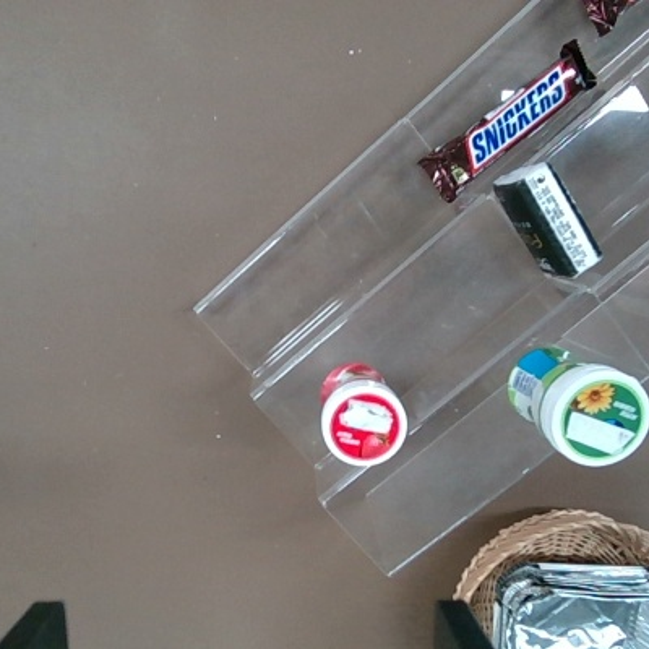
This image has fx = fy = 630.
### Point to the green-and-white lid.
(x=594, y=414)

